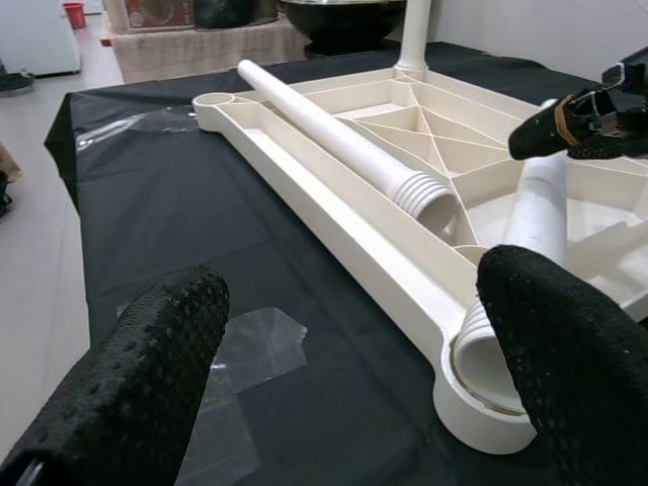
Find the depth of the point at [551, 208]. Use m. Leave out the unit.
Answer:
0.258
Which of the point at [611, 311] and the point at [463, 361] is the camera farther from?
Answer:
point at [463, 361]
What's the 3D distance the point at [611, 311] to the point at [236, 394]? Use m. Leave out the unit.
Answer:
0.208
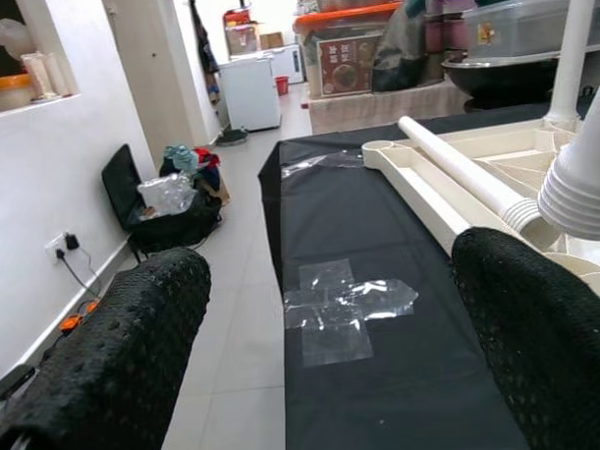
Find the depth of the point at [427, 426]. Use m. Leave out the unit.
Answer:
0.252
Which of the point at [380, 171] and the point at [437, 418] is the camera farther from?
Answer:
point at [380, 171]
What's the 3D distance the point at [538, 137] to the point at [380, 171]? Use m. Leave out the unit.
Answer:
0.270
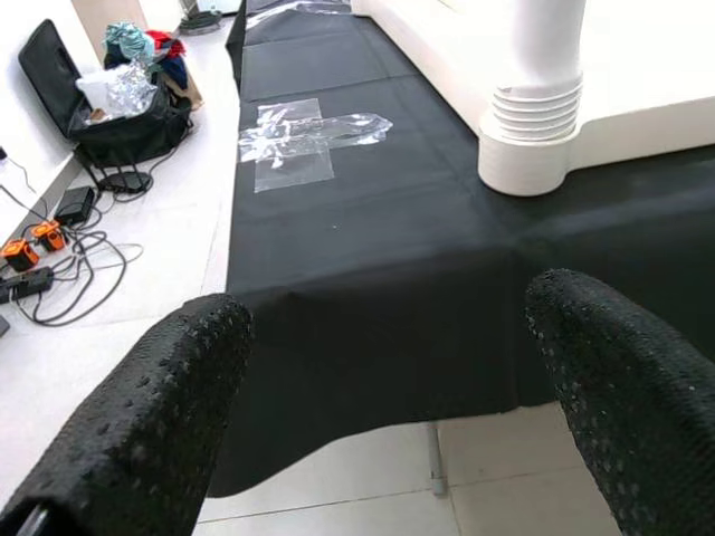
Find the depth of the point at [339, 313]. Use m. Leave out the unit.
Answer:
0.241
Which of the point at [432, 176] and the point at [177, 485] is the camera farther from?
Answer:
point at [432, 176]
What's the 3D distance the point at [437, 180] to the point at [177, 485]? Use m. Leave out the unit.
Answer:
0.260
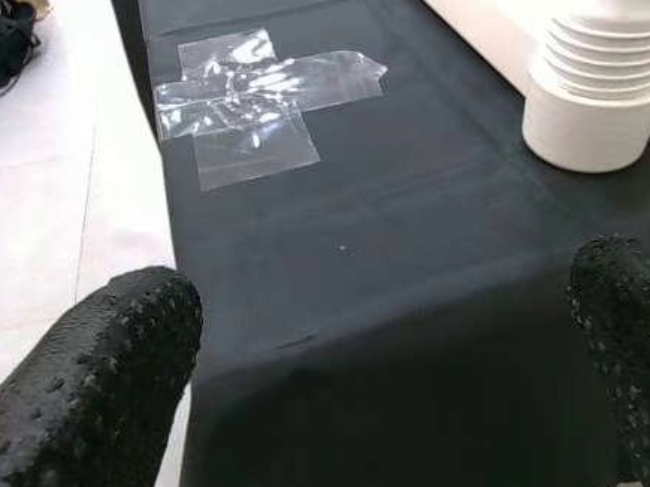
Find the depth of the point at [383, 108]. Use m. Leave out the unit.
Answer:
0.309
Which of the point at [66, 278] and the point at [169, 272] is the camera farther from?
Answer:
point at [66, 278]
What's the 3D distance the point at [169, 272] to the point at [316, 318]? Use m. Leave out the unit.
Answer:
0.127
